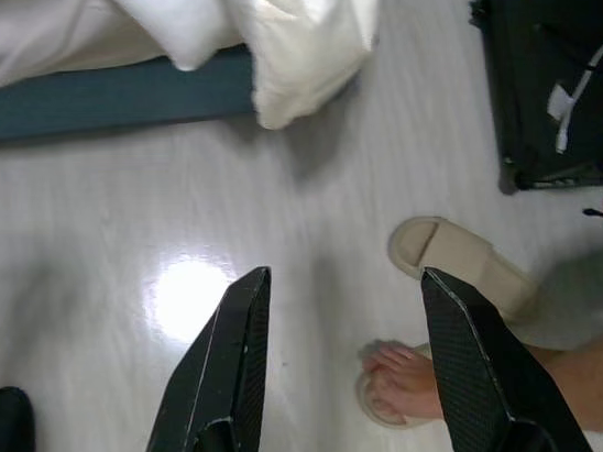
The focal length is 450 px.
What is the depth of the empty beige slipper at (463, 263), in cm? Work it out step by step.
Physical size ≈ 26.4 cm
Edge pixels: (393, 232), (532, 295)
Size in the image = √((532 - 393)² + (295 - 232)²) = 153 px
Distance from the camera = focal length · physical size / size in the image = 450 · 26.4 / 153 = 77.6 cm
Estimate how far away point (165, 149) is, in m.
0.72
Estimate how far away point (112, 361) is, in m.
0.66
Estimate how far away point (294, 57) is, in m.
0.29
